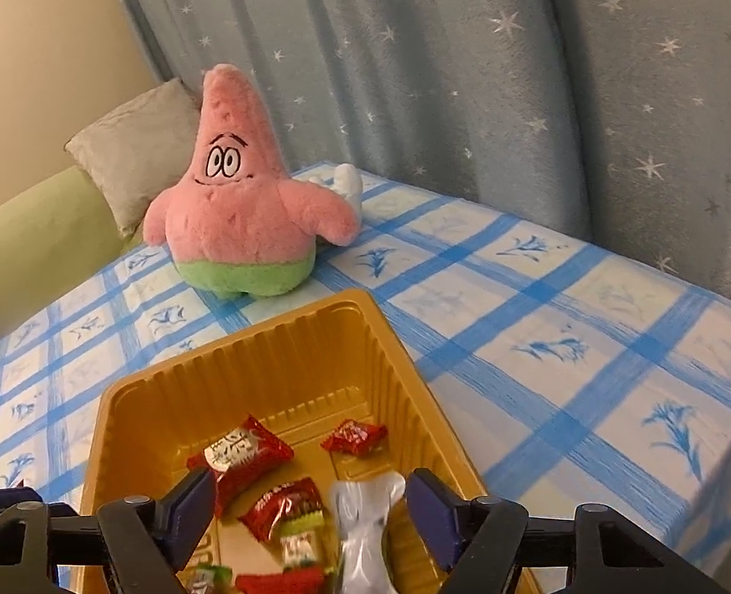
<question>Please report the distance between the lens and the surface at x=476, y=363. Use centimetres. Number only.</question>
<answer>36.4</answer>
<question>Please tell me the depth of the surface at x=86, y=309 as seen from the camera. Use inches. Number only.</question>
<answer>25.6</answer>
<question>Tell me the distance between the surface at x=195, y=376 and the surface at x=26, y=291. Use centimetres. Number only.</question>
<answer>133.2</answer>
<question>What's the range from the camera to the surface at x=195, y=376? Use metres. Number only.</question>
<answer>0.343</answer>
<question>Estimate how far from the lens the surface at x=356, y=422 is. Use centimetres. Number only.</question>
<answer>31.3</answer>
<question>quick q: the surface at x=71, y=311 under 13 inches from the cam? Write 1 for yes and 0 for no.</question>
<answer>0</answer>
